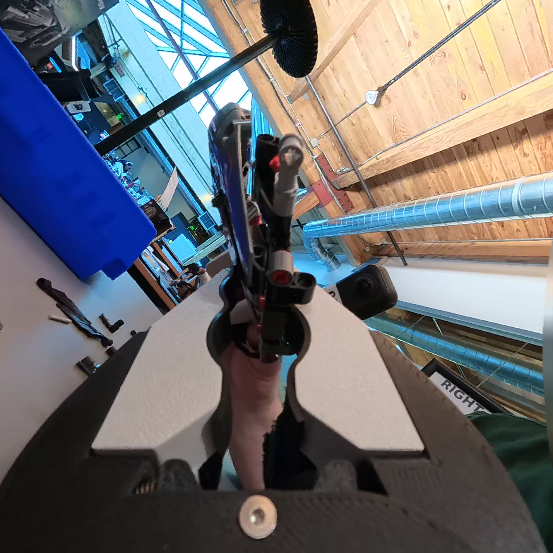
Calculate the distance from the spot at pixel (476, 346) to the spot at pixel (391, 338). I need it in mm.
1330 millimetres.

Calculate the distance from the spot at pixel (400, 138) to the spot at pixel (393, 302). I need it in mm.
3813 millimetres.

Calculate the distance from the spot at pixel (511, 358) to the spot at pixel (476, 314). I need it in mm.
640 millimetres.

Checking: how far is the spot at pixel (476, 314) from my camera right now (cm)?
268.1 centimetres.

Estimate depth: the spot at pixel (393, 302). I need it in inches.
11.2 inches.

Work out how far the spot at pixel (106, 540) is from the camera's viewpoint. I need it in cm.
4.2 centimetres.

